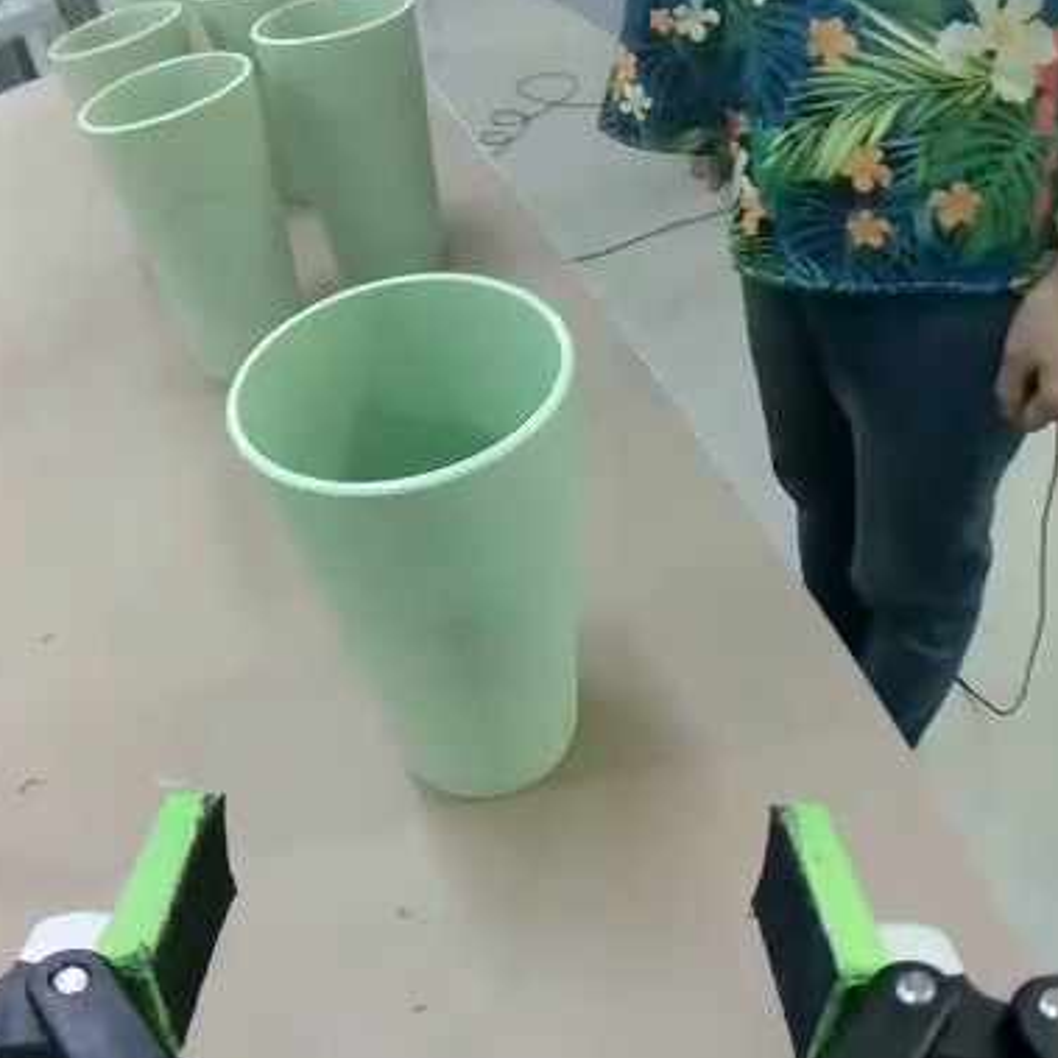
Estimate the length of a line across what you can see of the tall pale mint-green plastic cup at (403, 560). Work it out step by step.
Physical span ≈ 15.2 cm
Edge pixels: (403, 277), (403, 757)
Apparent span = 757 - 277 = 480 px
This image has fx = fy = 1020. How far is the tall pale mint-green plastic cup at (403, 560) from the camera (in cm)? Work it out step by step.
Distance = focal length × physical span / apparent span = 1020 × 15.2 / 480 = 32.3 cm
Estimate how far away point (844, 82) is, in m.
0.499
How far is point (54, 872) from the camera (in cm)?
35.1
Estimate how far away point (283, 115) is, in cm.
52.5
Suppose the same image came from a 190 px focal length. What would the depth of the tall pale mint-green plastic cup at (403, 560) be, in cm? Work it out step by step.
Distance = focal length × physical span / apparent span = 190 × 15.2 / 480 = 6.0 cm
